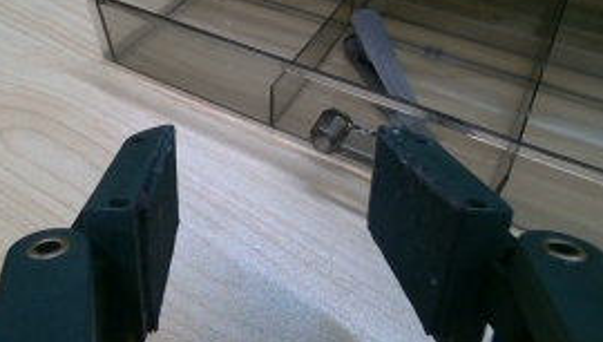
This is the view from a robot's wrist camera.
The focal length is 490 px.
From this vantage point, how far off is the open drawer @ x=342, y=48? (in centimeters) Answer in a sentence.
The distance from the camera to the open drawer @ x=342, y=48 is 20.0 centimeters.

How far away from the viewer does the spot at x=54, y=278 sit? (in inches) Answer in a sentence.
The range from the camera to the spot at x=54, y=278 is 2.3 inches.

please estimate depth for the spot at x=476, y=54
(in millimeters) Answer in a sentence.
The camera sees the spot at x=476, y=54 at a depth of 201 millimeters.

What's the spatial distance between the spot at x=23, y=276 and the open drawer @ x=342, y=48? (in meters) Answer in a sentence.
From the spot at x=23, y=276 to the open drawer @ x=342, y=48 it is 0.164 meters.

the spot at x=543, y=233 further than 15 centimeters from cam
No

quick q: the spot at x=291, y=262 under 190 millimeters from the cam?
Yes

